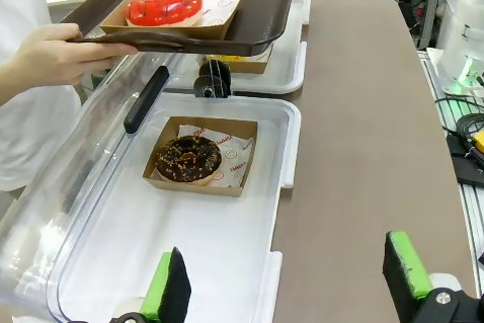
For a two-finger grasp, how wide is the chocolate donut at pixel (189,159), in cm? Roughly 9.3 cm.
